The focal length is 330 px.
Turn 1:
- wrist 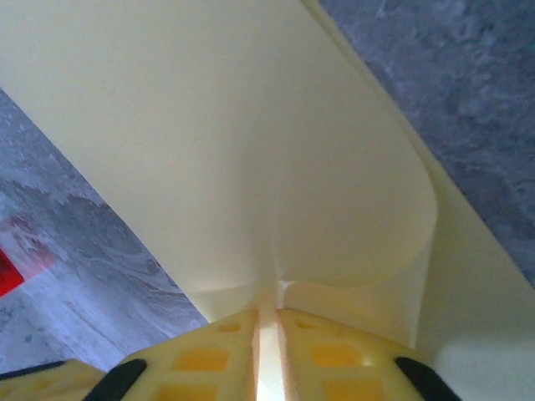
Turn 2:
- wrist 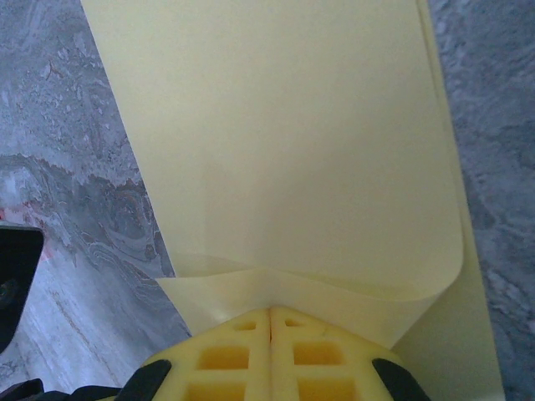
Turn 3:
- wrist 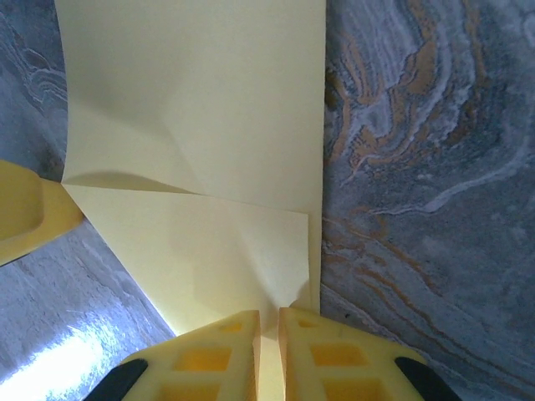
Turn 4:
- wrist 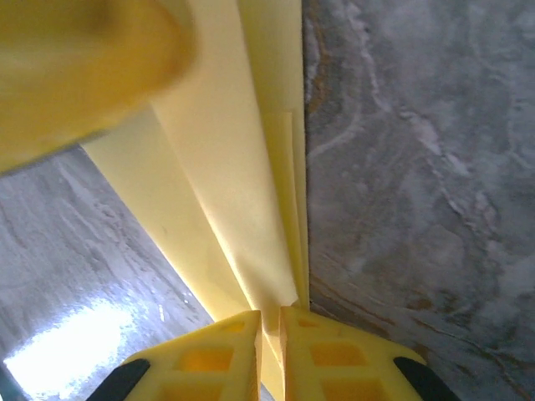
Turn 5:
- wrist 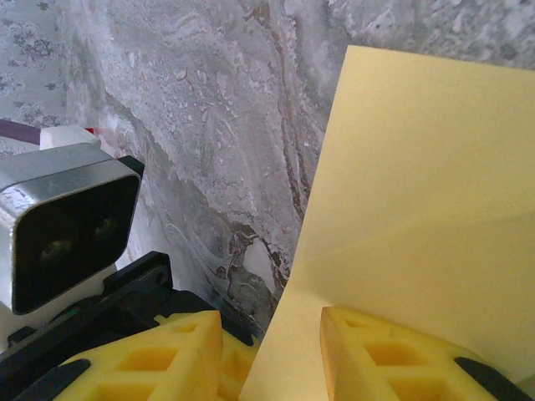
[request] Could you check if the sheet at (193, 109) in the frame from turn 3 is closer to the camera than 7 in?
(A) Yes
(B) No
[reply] A
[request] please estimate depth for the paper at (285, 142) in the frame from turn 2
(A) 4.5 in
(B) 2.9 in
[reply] B
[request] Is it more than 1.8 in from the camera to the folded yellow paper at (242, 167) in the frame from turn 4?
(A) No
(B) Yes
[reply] B
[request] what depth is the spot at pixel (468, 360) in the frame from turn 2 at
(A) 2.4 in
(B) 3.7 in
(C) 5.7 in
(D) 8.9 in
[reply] A
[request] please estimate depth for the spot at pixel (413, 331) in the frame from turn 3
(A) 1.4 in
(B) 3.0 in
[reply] B
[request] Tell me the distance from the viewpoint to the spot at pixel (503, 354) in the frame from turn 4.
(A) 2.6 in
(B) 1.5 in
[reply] A
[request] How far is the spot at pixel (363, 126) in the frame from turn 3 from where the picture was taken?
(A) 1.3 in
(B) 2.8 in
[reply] B
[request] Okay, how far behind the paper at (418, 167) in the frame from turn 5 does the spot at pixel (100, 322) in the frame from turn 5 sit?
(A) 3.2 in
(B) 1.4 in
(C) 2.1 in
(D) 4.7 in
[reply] C
